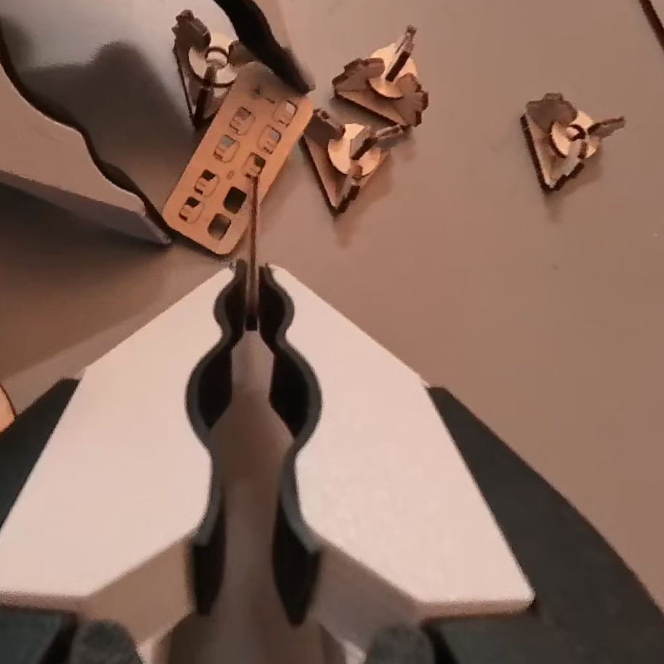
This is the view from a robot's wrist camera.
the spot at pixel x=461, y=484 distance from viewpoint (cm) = 8.1
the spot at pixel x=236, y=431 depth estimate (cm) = 17.9
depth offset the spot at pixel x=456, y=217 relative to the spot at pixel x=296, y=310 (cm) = 9.3
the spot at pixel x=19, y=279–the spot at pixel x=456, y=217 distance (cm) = 14.3
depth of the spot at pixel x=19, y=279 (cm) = 16.5
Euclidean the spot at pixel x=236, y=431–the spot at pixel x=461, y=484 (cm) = 10.9
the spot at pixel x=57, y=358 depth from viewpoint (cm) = 16.6
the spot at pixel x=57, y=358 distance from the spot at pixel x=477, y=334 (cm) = 13.5
